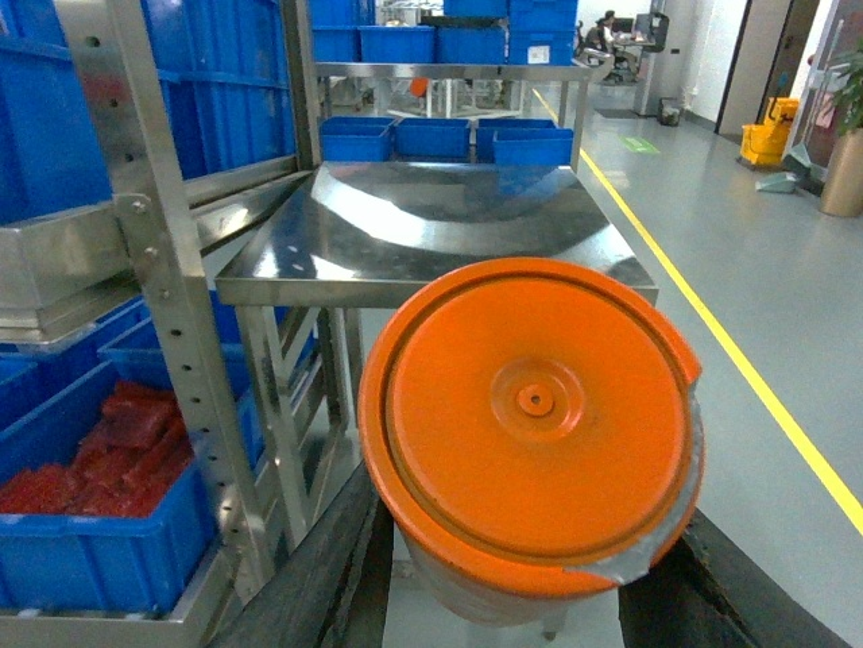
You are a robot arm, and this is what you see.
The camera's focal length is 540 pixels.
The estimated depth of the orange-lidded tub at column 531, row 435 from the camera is 7 centimetres.
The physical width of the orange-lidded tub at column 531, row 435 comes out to 4 centimetres.
